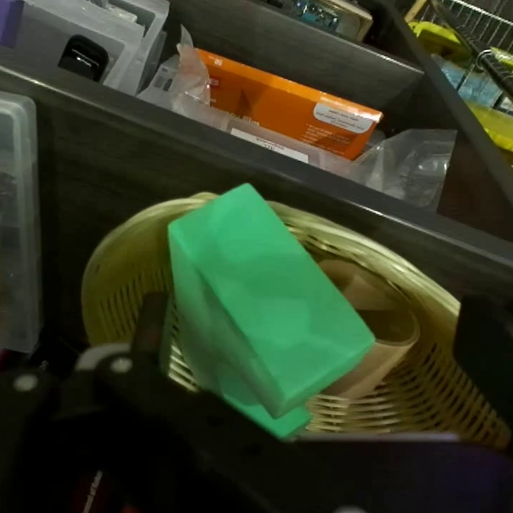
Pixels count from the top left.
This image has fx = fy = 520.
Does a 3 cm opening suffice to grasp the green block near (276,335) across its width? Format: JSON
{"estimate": false}
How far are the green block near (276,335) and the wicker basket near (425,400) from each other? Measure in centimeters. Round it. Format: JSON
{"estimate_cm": 19}
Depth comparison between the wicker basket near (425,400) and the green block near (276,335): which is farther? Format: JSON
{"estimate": "wicker basket"}
